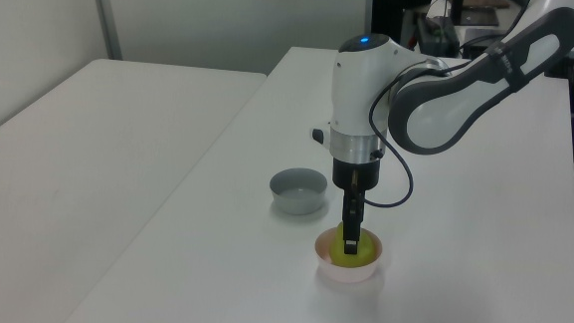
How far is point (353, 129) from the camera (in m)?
0.888
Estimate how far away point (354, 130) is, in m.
0.888
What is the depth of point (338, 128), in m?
0.902
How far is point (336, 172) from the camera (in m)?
0.954
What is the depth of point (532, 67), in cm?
75.0
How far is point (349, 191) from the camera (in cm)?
95.3
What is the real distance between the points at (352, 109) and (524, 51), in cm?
23.5
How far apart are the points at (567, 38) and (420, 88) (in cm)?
17.9
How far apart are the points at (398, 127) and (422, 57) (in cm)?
13.0
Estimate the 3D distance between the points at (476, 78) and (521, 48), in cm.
6.2
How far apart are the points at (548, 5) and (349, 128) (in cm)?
29.5
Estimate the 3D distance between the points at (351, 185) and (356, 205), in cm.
3.5
